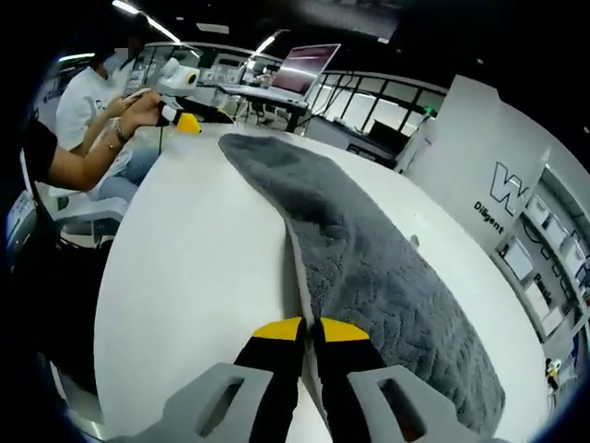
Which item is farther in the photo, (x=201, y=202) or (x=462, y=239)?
(x=462, y=239)

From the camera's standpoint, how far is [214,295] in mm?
126

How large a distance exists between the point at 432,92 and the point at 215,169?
427.2 centimetres

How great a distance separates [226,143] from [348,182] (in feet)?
0.935

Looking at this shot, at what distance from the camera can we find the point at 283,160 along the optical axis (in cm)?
38.4

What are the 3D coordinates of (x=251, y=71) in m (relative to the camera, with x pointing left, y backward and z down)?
(1.747, -4.461, -4.992)

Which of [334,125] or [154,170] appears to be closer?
[154,170]

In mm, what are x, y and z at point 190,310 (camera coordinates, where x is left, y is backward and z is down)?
(80, -108, 55)

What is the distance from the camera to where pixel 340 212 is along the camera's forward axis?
11.09 inches

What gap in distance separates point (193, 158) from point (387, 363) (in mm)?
372

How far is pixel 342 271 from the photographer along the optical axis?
0.629ft

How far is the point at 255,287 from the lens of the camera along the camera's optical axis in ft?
0.484

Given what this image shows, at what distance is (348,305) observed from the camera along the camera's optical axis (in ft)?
0.530

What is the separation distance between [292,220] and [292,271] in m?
0.078

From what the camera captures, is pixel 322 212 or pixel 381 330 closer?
pixel 381 330

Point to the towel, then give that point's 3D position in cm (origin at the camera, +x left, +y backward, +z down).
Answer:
(360, 268), at (-6.0, -20.7, 4.2)

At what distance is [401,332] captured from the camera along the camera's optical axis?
153 millimetres

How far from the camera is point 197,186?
21.7 cm
